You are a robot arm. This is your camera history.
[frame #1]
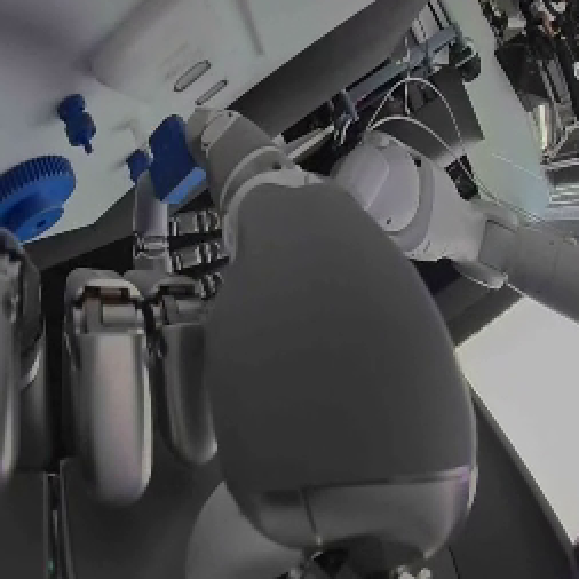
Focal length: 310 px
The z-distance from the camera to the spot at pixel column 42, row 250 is 257 mm.
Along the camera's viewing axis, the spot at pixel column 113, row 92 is 118 mm out.
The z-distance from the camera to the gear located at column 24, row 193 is 112 mm.
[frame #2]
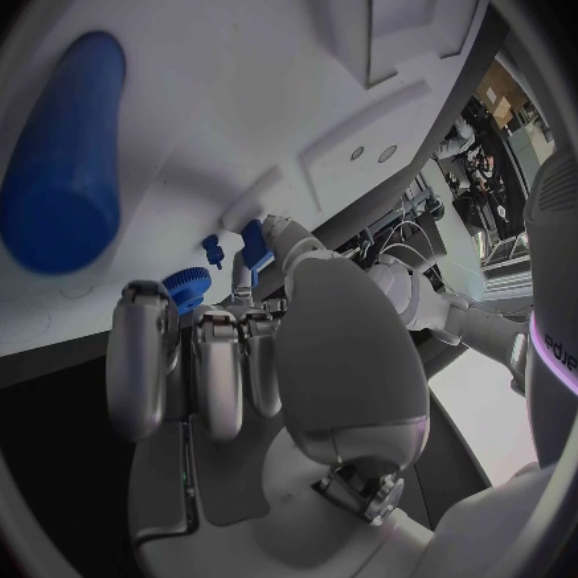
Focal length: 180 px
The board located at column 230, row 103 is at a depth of 49 mm.
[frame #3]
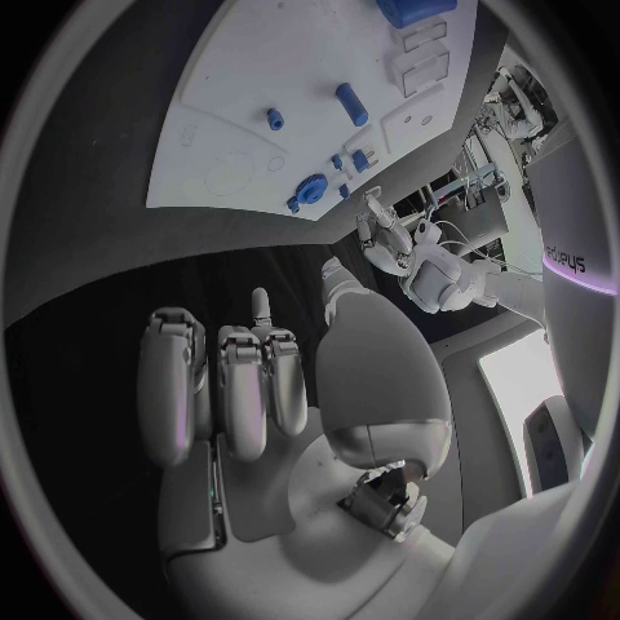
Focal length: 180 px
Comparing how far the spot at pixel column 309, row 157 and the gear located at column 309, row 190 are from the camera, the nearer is the spot at pixel column 309, row 157.
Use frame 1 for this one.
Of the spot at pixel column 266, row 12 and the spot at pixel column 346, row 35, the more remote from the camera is the spot at pixel column 346, row 35.
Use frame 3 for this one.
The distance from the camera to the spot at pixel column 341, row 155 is 234 mm.
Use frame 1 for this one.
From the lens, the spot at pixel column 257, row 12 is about 129 mm away.
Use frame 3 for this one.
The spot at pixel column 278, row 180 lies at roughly 229 mm from the camera.
